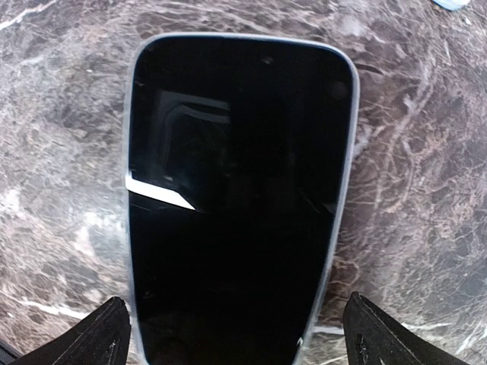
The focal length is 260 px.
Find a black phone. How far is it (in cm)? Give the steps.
Pixel: (236, 198)
Endpoints: (128, 199), (345, 199)
Span in pixels = 345 - 128 = 217 px
Real span ≈ 8.6 cm
Depth = focal length · real span / span in pixels = 260 · 8.6 / 217 = 10.3 cm
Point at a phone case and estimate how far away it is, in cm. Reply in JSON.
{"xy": [346, 152], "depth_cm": 9.3}
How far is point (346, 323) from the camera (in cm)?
9.8
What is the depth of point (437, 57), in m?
0.09
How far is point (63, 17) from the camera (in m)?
0.09
